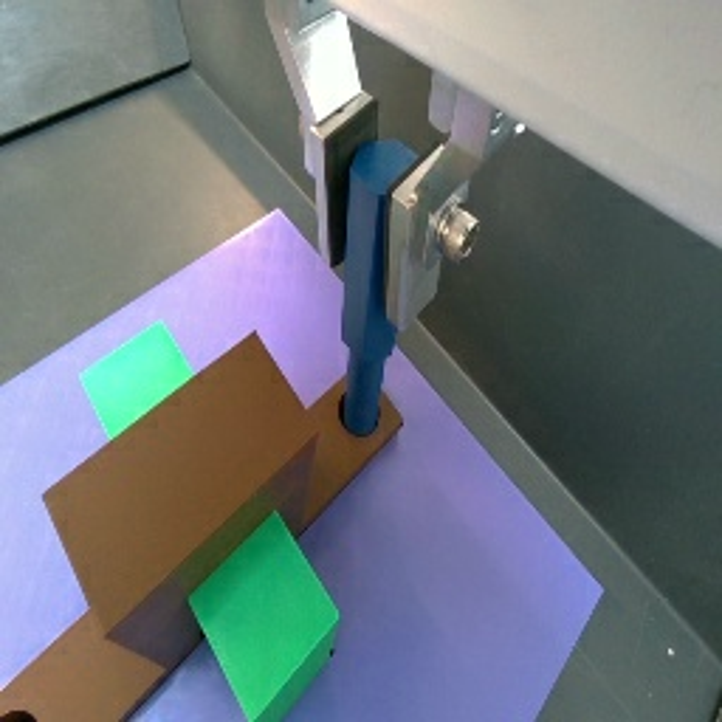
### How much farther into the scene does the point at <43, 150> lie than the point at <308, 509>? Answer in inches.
6.8 inches

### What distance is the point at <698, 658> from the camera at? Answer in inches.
9.1 inches

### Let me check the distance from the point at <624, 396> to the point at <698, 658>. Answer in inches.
4.4 inches

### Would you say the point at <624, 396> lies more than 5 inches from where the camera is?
yep

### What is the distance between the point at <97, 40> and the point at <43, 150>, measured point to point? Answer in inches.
3.7 inches

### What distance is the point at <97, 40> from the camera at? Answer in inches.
15.2 inches

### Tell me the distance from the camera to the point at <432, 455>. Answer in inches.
8.2 inches

